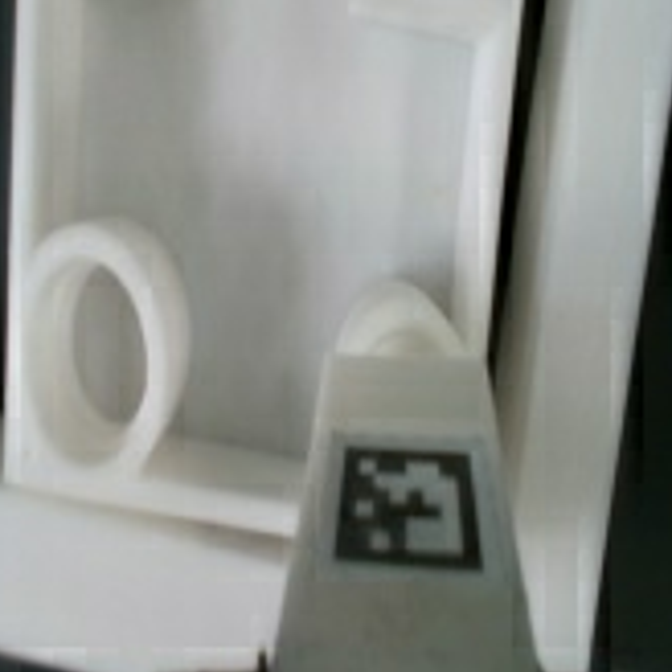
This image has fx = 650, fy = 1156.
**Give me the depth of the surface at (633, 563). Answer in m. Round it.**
About 0.18 m

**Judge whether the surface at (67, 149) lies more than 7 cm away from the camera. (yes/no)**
Yes

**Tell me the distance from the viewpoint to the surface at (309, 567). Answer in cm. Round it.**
About 8 cm

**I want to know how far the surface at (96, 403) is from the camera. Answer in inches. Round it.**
About 7 in

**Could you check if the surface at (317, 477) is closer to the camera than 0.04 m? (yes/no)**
No

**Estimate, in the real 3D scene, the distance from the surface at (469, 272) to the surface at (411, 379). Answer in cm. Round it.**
About 5 cm

